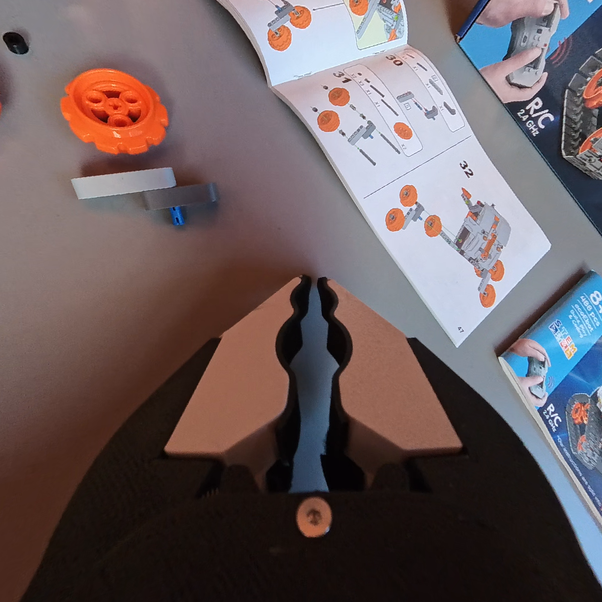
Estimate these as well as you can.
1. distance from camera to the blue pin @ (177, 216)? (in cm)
14.1 centimeters.
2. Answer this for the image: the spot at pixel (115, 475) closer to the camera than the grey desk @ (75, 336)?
Yes.
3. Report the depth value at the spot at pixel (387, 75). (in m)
0.201 meters.
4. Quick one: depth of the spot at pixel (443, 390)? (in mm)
75 millimeters.
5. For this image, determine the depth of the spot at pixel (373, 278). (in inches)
6.6 inches.
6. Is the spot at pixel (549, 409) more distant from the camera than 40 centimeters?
No.
